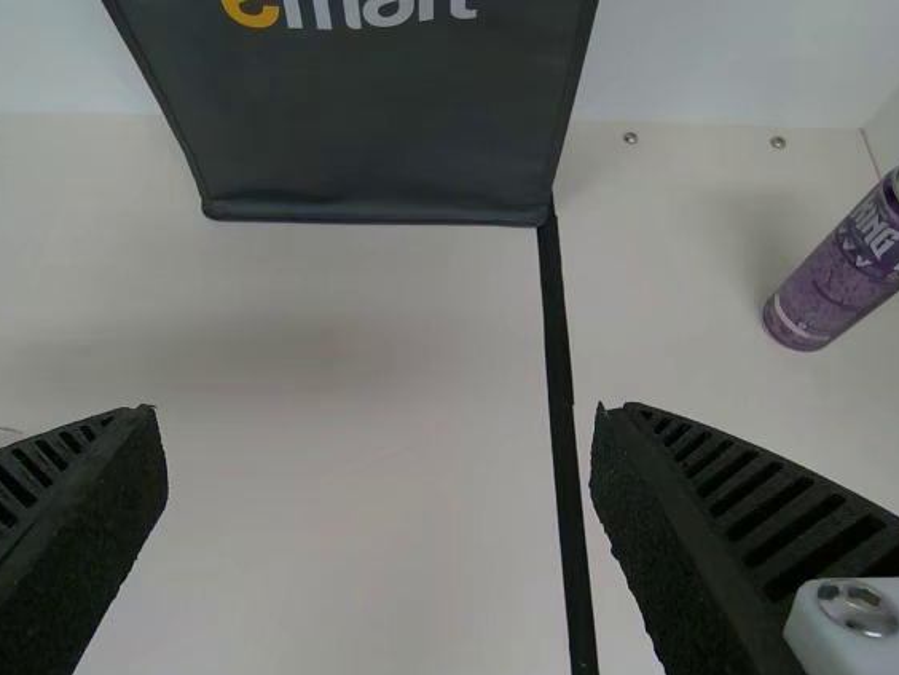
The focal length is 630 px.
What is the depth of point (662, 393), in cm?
47.9
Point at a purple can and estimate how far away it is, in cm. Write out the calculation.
Position in the image: (877, 251)
Edges: (835, 230), (896, 291)
Size in pixels = √((896 − 835)² + (291 − 230)²) = 86 px
Real size ≈ 5.6 cm
Distance from the camera = focal length × real size ÷ size in pixels = 630 × 5.6 ÷ 86 = 41.0 cm
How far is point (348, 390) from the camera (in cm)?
47.4
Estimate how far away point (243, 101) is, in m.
0.433
